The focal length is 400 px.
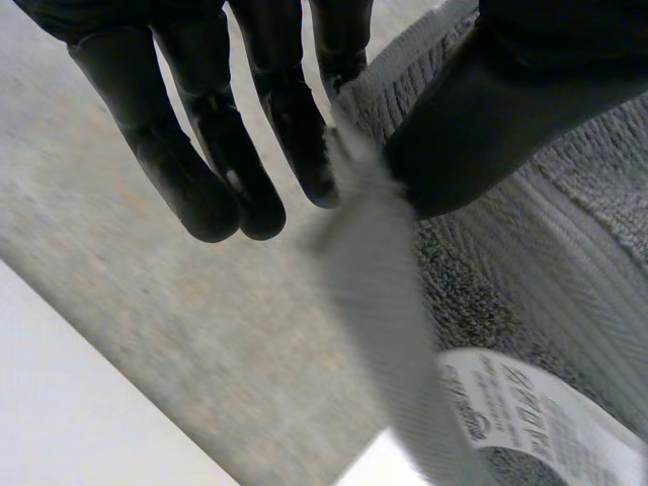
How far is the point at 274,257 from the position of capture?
69.8 centimetres

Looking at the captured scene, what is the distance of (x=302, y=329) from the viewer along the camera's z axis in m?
0.70

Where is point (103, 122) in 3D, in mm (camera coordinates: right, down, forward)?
(-382, -215, 681)

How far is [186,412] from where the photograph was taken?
0.67 metres

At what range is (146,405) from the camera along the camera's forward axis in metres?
0.66

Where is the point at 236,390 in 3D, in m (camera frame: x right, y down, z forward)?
(-0.152, 0.248, 0.681)

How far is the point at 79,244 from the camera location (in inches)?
26.34

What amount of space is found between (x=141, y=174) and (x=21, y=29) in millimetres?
318

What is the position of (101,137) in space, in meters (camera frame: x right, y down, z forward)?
(-0.385, -0.188, 0.680)

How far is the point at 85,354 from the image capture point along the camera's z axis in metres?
0.65

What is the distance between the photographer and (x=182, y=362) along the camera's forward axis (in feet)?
2.22

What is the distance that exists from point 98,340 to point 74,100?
1.357ft

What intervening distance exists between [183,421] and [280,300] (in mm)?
263

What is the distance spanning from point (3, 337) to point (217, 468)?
1.290 ft

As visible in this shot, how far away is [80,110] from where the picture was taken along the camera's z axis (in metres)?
0.68

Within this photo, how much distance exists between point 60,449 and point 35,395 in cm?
8.8

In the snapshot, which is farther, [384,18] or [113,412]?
[384,18]

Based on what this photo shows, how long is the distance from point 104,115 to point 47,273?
28.6cm

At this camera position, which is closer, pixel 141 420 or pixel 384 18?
pixel 141 420

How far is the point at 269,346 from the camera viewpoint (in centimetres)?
69.0
